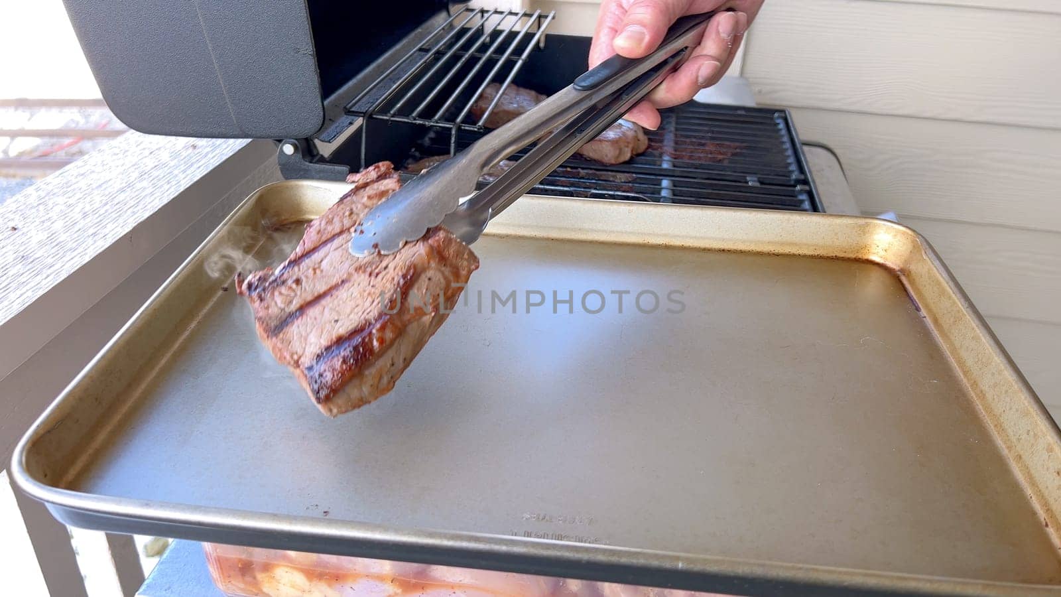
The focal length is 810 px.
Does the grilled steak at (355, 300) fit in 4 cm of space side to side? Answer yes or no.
no
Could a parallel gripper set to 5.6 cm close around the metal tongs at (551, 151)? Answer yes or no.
yes
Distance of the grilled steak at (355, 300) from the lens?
44 cm
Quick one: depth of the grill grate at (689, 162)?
74 cm
